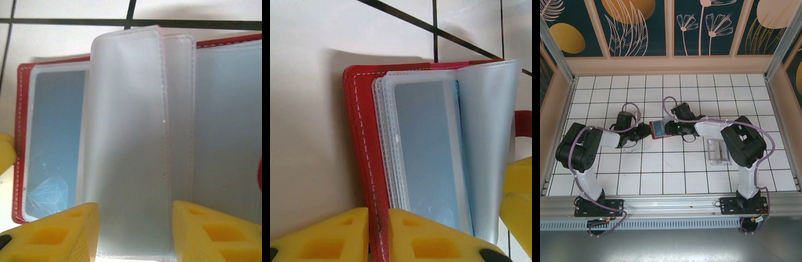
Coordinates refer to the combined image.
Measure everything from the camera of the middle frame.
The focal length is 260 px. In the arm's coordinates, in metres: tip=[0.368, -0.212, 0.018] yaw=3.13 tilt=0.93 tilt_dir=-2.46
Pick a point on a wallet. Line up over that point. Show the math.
Wallet: pixel (361, 130)
Where the gripper would land: (376, 219)
Gap right in the image ≈ -0.007 m
Gap up in the image ≈ 0.032 m
Image right, in the arm's axes = (cos(yaw), sin(yaw)) = (cos(3.13), sin(3.13)) = (-1.000, 0.012)
Image up, in the arm's axes = (-sin(yaw), cos(yaw)) = (-0.012, -1.000)
Move = gap right × image right + gap up × image up = -0.007 × (-1.000, 0.012) + 0.032 × (-0.012, -1.000) = (0.007, -0.032) m
Goal = tip + move = (0.368, -0.212) + (0.007, -0.032) = (0.375, -0.244) m
Distance to move = √(0.007² + (-0.032)²) = 0.033 m
Lined up to begin with (within 0.02 m)? 0.033 ≥ 0.02, so no
